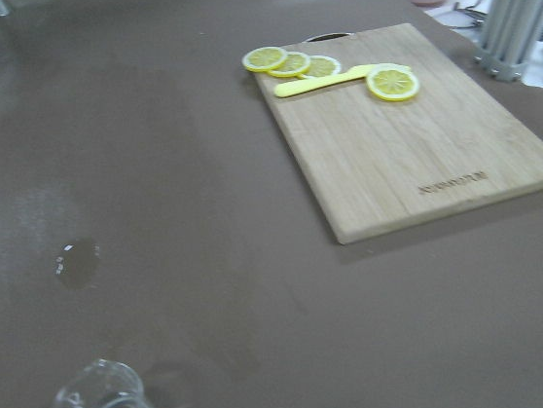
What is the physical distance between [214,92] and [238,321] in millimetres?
321

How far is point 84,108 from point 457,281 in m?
0.463

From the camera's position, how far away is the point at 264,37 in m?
0.661

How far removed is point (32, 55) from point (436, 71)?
558 millimetres

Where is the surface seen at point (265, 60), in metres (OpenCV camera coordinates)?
(-0.008, -0.181, 0.568)

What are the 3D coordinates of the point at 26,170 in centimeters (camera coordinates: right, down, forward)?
(-25.9, -3.5, 48.1)

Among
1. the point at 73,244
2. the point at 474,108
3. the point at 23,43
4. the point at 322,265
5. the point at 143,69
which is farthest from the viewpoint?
the point at 23,43

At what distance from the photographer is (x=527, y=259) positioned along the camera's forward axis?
37.6 cm

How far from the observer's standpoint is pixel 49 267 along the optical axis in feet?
1.291

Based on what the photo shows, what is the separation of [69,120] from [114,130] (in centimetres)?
6.4

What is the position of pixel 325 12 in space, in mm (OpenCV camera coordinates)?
(85, -303, 708)

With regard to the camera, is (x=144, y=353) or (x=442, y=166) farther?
(x=442, y=166)

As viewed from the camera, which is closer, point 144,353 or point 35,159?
point 144,353

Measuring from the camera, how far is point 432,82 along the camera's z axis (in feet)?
1.747

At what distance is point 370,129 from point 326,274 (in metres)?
0.182

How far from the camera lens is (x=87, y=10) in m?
0.751

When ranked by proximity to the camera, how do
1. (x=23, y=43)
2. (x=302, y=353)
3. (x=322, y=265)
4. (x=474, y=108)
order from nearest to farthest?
(x=302, y=353) → (x=322, y=265) → (x=474, y=108) → (x=23, y=43)

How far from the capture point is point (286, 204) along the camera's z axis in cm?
43.2

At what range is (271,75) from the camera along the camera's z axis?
0.554 metres

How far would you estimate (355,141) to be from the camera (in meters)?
0.464

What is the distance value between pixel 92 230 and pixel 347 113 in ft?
0.953

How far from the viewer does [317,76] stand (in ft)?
1.783

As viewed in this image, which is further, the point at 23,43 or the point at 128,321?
the point at 23,43
